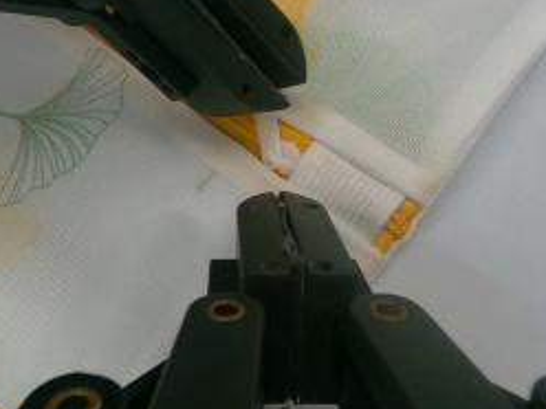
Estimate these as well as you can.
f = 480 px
Q1. How much farther away does the spot at pixel (465,56) sit than the spot at pixel (340,374)? Measure in mm. Roughly is fine. Format: JSON
A1. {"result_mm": 54}

Q2. Any idea how far the spot at pixel (186,234) is from the spot at pixel (293,93)? Measure in mm. Roughly is fine. Format: JSON
A2. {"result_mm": 46}

Q3. Please tell me the depth of the spot at pixel (25,372) as seen from the camera. Measure in mm. Roughly is fine. Format: JSON
A3. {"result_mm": 116}

Q4. distance camera the spot at pixel (450,45)
Measure in mm. Roughly is fine. Format: JSON
A4. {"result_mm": 123}

Q5. does the spot at pixel (293,93) sit further than 62 mm away from the lens
Format: JSON
A5. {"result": true}

Q6. Quick one: depth of the spot at pixel (148,330)? Measure in mm. Roughly is fine. Format: JSON
A6. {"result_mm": 112}

Q7. how far away is the spot at pixel (186,234) from the camera in this shot
Measure in mm. Roughly is fine. Format: JSON
A7. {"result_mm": 120}

